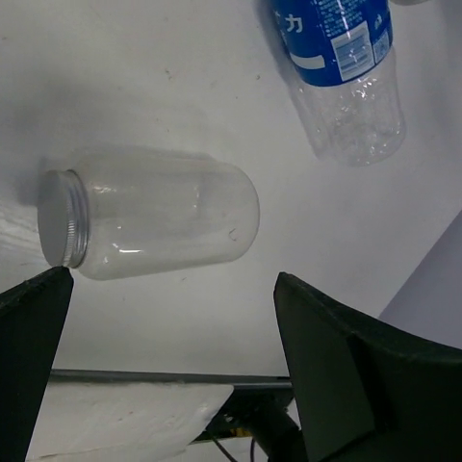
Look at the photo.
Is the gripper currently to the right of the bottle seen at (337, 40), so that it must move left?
no

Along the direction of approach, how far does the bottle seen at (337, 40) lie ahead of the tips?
about 15.2 cm

